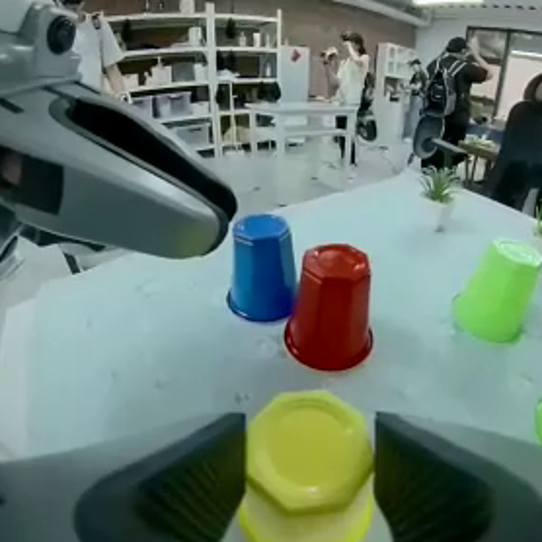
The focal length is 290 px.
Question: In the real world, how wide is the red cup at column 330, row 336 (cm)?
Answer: 5.0 centimetres

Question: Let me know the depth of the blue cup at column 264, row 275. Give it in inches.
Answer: 9.2 inches

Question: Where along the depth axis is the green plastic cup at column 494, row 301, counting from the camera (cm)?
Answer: 22.6 centimetres

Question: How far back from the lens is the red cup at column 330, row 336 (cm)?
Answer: 20.3 centimetres

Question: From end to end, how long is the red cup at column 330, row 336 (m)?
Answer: 0.092 metres

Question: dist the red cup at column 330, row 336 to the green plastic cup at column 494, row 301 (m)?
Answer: 0.147 metres

